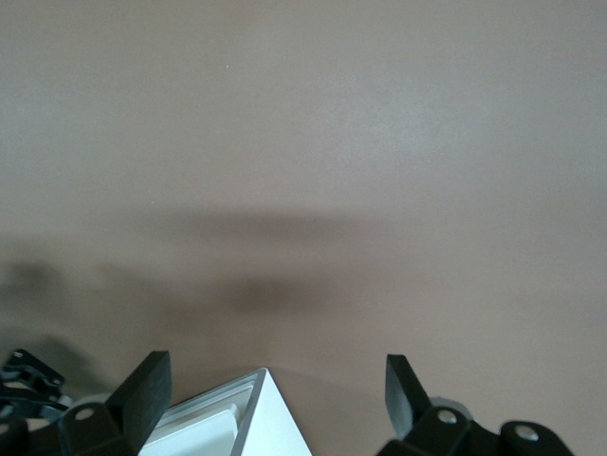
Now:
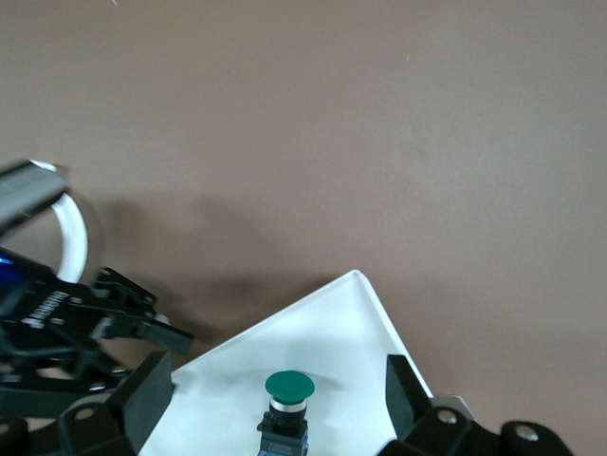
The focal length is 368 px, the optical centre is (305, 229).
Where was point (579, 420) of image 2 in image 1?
[359, 387]
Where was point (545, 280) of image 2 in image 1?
[340, 276]
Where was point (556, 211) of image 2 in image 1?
[351, 217]
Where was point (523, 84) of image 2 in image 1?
[328, 99]
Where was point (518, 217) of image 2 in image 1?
[319, 221]
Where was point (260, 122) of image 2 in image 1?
[89, 118]
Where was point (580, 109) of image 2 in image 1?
[375, 128]
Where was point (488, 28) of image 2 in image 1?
[300, 43]
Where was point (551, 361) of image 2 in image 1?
[341, 342]
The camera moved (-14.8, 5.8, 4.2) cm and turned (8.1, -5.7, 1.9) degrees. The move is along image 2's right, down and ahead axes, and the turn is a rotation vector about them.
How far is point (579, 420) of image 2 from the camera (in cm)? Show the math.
Match in image 1: (359, 387)
Lens distortion: small
With the camera's turn undone = (359, 387) rotated by (-8.1, 5.7, -1.9) degrees = (410, 455)
Shift in x = 410 − 579 = -169 px
Pixels from centre = 410 − 305 = 105 px
Depth = (focal length × move right − pixels from centre × move ahead) ÷ shift = (368 × (-14.8) − 105 × 4.2) ÷ (-169) = (-5446.4 − 441) ÷ (-169) = -5887.4 ÷ (-169) = 34.8 cm
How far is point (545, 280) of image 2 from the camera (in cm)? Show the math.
Match in image 1: (340, 276)
Lens distortion: small
With the camera's turn undone = (340, 276) rotated by (-8.1, 5.7, -1.9) degrees = (382, 330)
Shift in x = 382 − 545 = -163 px
Pixels from centre = 382 − 305 = 77 px
Depth = (focal length × move right − pixels from centre × move ahead) ÷ shift = (368 × (-14.8) − 77 × 4.2) ÷ (-163) = (-5446.4 − 323.4) ÷ (-163) = -5769.8 ÷ (-163) = 35.4 cm
